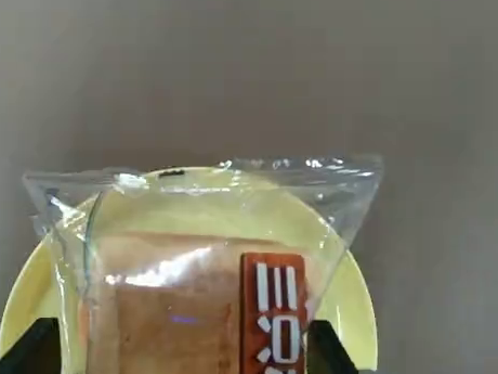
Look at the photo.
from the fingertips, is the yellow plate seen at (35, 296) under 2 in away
nope
